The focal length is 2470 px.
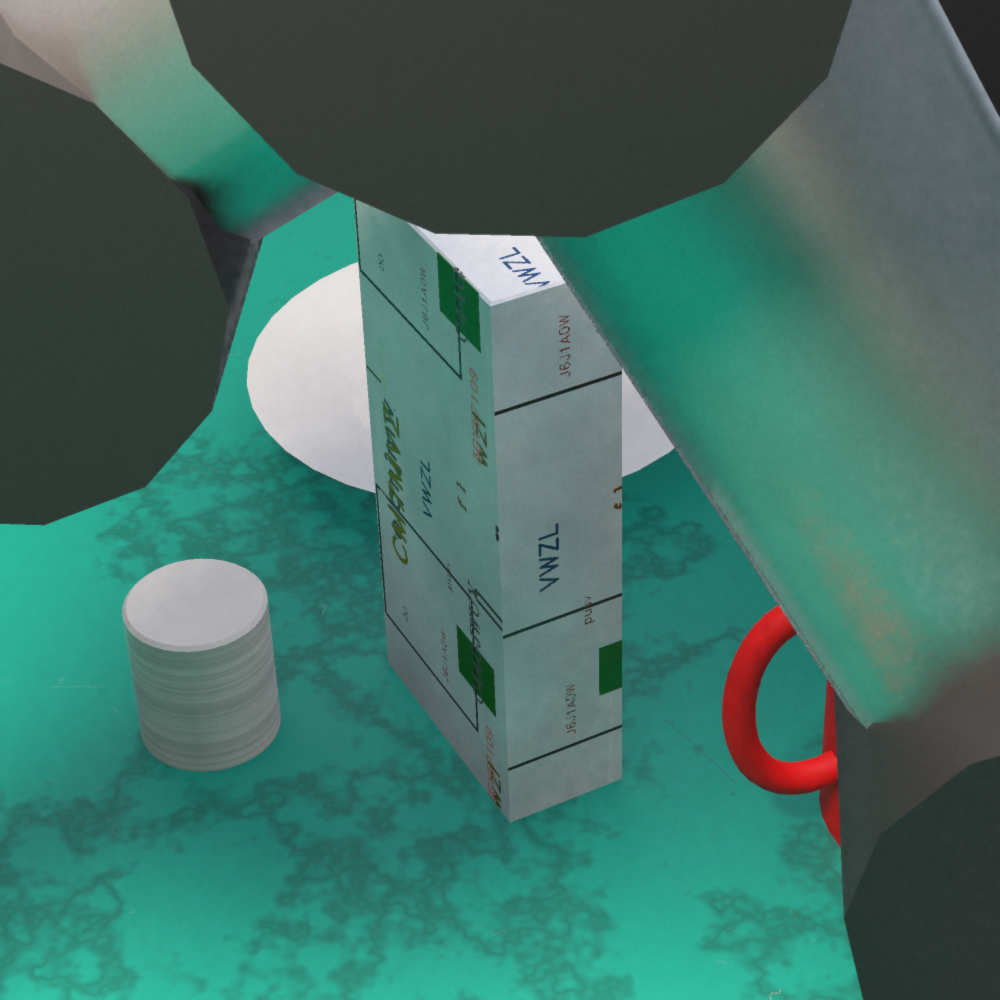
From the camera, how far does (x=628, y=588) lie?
866 millimetres

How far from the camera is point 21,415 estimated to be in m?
0.477

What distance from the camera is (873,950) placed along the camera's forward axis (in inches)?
19.15

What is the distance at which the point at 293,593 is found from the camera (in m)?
0.869

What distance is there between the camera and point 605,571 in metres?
0.734

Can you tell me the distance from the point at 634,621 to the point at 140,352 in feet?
1.338

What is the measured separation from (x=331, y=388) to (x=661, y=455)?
0.139 meters

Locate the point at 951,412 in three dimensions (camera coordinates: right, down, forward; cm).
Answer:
(7.9, -1.5, 43.2)

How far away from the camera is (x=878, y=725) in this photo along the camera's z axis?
48.9cm

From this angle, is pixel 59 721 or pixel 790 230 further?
pixel 59 721

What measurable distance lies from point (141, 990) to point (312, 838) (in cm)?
7.7

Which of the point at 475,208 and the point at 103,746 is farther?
the point at 103,746

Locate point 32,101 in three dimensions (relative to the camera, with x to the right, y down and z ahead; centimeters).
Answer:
(-8.2, -7.0, 43.5)

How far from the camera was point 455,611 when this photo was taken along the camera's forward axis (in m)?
0.759

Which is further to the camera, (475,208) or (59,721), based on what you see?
(59,721)

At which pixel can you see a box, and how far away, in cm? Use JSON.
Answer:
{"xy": [497, 504], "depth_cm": 69.9}

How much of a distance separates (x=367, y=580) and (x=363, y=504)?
0.045 meters

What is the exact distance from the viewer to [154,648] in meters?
0.768
